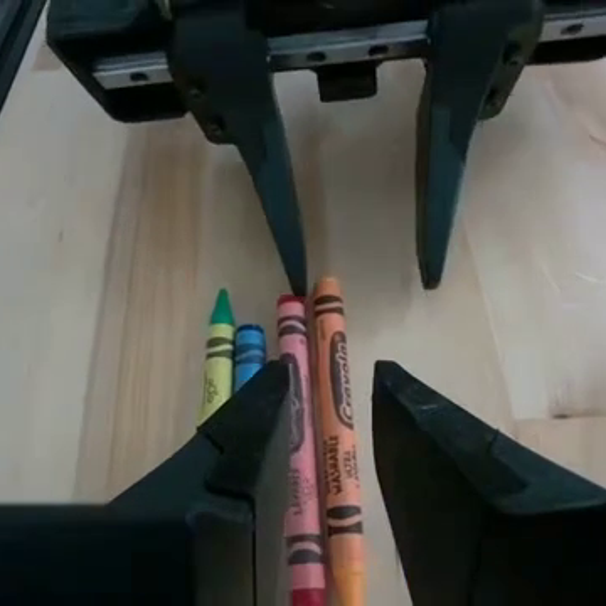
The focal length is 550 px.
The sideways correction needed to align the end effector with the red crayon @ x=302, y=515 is 0.7 cm to the left.
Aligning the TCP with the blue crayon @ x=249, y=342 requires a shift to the left.
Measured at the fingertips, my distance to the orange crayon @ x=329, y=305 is 5.8 cm.
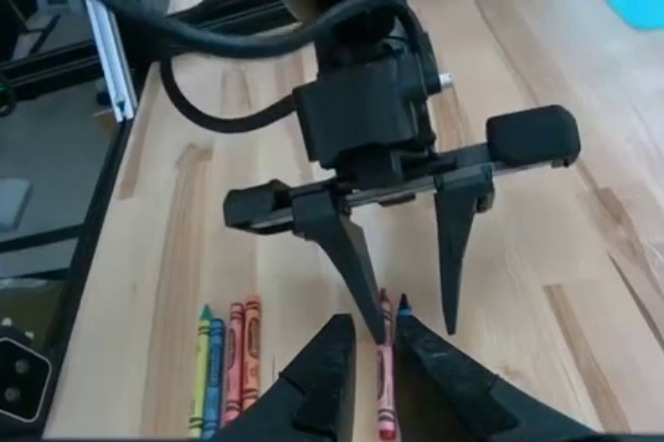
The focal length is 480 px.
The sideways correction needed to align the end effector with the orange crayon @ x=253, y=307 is 6.4 cm to the left.
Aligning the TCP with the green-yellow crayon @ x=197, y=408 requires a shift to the left.
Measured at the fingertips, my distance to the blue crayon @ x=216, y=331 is 21.8 cm.
